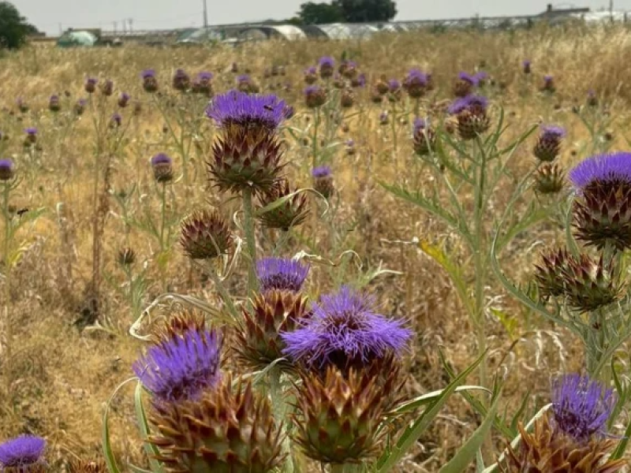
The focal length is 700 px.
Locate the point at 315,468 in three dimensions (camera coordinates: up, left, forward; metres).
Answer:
(-0.71, 0.00, 2.15)

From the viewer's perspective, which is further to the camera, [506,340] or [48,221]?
[48,221]

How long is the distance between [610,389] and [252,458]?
57 centimetres

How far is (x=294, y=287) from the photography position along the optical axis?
1.34m

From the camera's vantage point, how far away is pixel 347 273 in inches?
144

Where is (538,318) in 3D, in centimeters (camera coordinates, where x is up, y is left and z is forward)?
(-38, -104, 327)

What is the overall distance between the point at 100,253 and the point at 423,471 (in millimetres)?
2668

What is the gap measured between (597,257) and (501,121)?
0.64 metres

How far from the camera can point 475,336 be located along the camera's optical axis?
3150 mm

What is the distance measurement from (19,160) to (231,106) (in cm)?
508

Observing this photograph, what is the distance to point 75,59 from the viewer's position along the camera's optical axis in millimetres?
13391

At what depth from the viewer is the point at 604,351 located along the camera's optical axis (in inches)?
55.6

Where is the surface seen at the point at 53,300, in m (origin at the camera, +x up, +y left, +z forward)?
(-0.35, 1.44, 3.86)

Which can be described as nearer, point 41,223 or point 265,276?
point 265,276

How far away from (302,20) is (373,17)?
600cm

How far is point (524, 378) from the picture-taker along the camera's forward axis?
2.88 meters

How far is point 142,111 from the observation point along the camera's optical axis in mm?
7859

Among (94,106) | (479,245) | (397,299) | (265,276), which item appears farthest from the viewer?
(94,106)

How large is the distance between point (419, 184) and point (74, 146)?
454 cm

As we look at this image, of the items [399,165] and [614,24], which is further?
[614,24]

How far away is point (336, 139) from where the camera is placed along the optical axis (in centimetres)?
589

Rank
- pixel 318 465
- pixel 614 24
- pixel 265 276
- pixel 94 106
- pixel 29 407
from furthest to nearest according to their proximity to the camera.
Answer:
pixel 614 24 > pixel 94 106 > pixel 29 407 > pixel 318 465 > pixel 265 276

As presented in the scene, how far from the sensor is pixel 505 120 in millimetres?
6988
